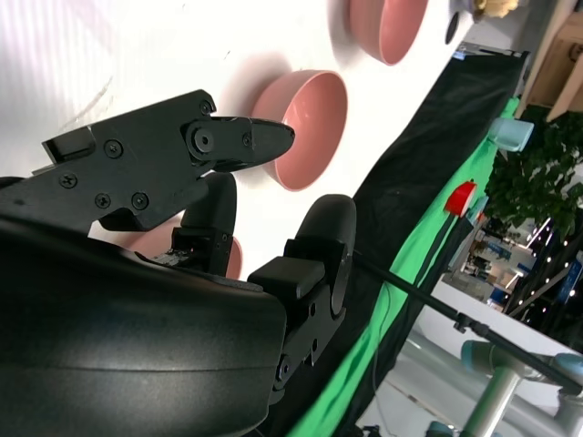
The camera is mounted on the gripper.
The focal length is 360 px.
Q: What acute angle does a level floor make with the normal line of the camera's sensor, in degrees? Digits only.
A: 29
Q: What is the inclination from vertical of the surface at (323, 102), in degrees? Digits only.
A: 28
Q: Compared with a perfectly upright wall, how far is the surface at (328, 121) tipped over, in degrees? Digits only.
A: 24
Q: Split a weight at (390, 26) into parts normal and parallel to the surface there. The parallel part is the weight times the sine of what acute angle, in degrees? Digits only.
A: 58
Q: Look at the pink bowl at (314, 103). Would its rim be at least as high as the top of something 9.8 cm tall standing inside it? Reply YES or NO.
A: NO
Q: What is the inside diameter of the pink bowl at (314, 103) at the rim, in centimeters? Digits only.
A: 10.5
